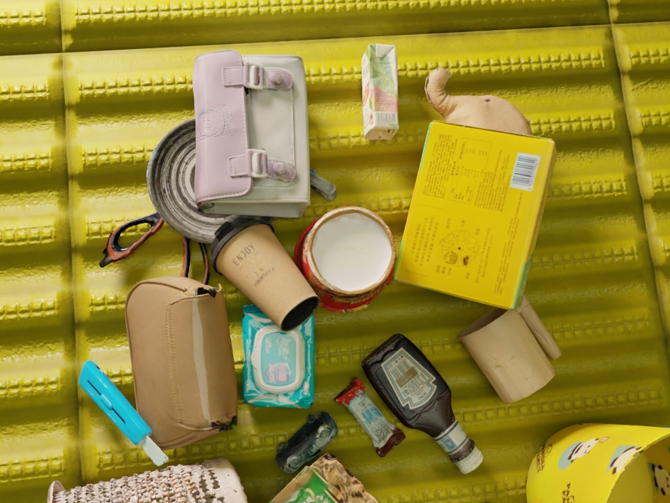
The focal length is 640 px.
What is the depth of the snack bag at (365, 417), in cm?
83.4
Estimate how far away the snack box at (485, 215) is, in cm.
80.4
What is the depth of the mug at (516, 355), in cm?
84.8
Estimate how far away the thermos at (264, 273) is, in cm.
80.0
